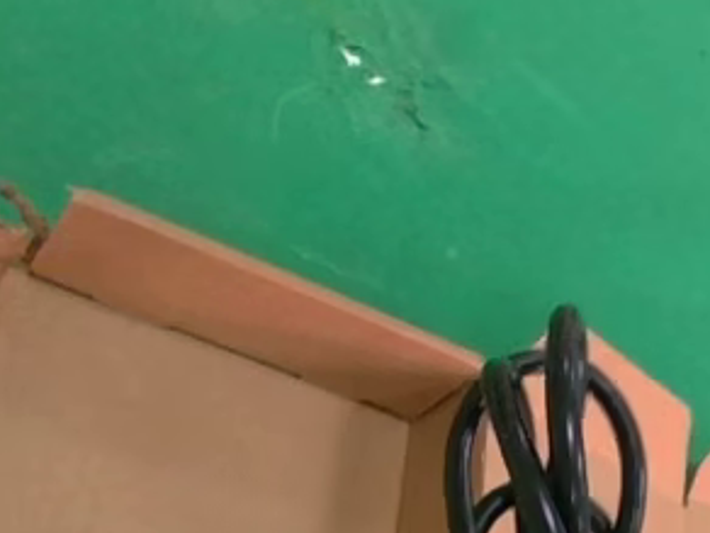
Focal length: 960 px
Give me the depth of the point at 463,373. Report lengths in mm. 399
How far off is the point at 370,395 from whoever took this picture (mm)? 417
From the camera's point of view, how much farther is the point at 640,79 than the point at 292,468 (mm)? 260
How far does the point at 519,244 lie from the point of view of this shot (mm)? 520
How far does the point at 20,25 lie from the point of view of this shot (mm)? 416
